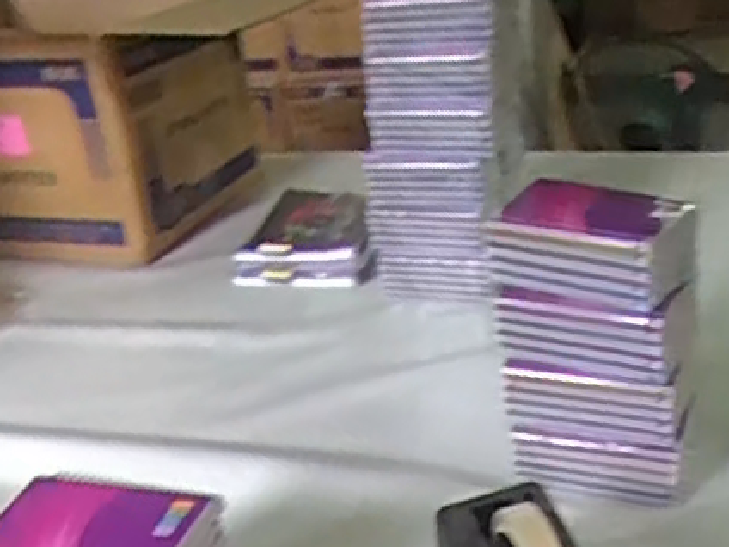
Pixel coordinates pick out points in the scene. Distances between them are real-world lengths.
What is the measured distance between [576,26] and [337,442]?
214.9cm

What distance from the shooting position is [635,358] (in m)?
0.67

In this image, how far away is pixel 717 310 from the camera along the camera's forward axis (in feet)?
2.94

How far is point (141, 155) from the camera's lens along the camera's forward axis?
115.1cm

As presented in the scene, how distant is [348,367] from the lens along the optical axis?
940 mm

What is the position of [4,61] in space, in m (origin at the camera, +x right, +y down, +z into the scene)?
(-0.408, -0.241, 1.136)

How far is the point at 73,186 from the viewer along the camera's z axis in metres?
1.18

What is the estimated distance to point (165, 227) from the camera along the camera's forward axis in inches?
47.19

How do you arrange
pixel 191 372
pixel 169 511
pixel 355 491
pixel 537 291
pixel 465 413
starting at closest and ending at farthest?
pixel 169 511 < pixel 537 291 < pixel 355 491 < pixel 465 413 < pixel 191 372

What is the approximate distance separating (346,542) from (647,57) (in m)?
2.35

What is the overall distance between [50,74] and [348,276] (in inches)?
15.76

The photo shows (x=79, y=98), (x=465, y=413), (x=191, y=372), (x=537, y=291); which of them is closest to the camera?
(x=537, y=291)

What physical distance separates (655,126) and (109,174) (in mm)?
1305

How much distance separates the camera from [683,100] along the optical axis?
82.13 inches

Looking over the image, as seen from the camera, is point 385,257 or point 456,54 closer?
point 456,54

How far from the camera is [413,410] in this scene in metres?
0.88

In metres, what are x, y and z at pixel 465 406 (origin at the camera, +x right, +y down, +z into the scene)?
(0.092, 0.121, 0.878)

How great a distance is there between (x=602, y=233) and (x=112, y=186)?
0.70 metres

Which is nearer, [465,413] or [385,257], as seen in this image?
[465,413]

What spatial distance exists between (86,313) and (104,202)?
0.14 meters

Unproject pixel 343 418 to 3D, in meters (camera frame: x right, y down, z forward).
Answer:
(-0.019, 0.133, 0.894)

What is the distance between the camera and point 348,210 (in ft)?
4.13
